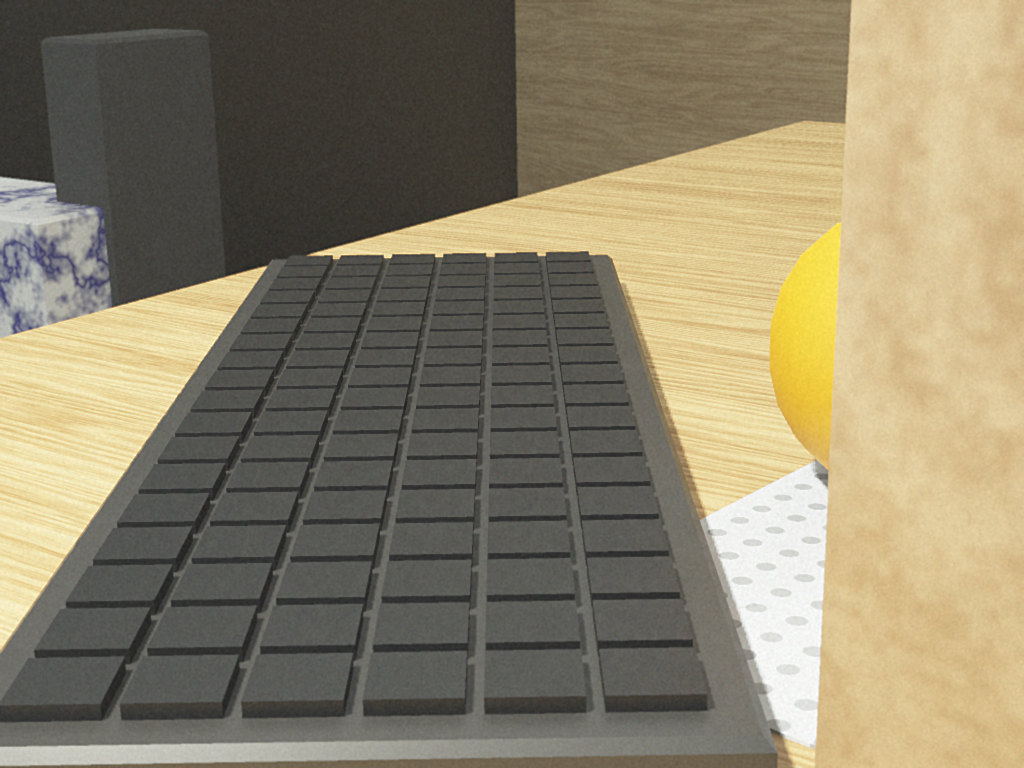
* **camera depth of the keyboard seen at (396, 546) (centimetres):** 29.4
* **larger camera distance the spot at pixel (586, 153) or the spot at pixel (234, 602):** spot at pixel (586, 153)
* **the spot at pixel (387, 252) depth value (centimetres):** 64.7
